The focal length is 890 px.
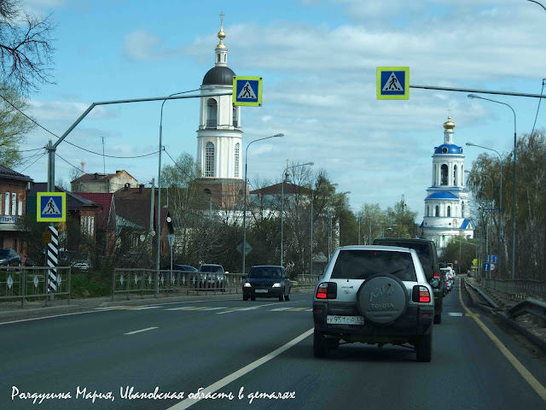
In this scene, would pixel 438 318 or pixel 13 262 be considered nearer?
pixel 438 318

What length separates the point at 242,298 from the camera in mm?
41156

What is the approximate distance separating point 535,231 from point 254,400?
64.6 metres

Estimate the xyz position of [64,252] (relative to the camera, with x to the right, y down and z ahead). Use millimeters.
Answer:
(-9276, 2106, 39562)

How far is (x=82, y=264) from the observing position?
130 feet

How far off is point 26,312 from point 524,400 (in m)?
15.5

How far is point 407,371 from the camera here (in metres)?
12.1

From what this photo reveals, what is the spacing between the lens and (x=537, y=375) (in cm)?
1220

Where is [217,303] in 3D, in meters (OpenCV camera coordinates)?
(-2.00, 3.59, 32.41)

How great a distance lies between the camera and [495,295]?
50219 millimetres

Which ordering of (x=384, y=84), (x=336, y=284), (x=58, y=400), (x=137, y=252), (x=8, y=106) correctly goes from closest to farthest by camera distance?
(x=58, y=400) → (x=336, y=284) → (x=384, y=84) → (x=137, y=252) → (x=8, y=106)

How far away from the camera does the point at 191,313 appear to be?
24.9 m

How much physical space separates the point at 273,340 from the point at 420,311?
4.45 metres

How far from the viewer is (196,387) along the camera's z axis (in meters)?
10.3

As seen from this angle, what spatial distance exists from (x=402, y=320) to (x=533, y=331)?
320 inches

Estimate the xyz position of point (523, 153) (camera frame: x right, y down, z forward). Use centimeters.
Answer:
(2114, -436, 7512)

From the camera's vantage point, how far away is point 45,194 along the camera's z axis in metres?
26.2

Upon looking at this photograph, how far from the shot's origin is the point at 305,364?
12641 millimetres

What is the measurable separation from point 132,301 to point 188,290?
33.8ft

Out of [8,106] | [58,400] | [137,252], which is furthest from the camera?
[8,106]

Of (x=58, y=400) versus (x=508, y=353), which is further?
(x=508, y=353)

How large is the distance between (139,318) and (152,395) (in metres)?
12.7
